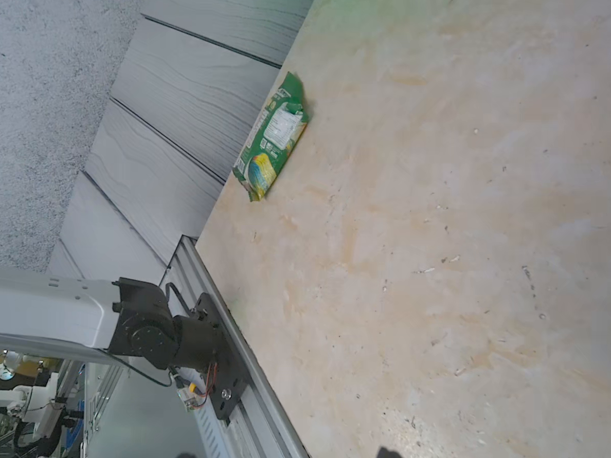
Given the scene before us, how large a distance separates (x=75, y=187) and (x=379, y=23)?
551 millimetres

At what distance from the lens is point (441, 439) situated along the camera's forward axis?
0.233 meters

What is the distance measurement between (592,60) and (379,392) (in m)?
0.267

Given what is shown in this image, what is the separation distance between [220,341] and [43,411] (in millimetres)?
986

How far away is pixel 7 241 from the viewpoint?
0.568m

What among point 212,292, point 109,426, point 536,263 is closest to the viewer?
point 536,263

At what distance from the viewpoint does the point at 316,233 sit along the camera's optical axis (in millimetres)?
405

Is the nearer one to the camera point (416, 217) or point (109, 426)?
point (416, 217)

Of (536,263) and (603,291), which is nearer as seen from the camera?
(603,291)

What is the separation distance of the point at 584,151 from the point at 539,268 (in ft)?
0.245

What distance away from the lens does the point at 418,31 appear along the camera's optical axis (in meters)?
0.387

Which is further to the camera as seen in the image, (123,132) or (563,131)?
(123,132)

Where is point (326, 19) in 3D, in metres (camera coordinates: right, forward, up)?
(0.030, 0.549, 0.294)

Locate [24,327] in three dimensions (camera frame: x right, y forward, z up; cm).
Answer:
(-26.0, 30.1, -8.5)

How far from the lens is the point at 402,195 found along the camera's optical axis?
33.0 centimetres

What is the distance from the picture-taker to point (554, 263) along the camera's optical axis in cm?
22.3

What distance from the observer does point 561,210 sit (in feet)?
0.757

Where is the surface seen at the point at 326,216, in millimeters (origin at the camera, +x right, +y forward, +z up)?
(23, 401, 11)

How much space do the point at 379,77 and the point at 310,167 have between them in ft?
0.411

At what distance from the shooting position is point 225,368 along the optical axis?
16.87 inches

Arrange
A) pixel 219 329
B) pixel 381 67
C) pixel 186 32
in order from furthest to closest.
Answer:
pixel 186 32
pixel 219 329
pixel 381 67

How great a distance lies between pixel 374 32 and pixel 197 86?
0.329m

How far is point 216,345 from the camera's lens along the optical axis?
1.484 ft
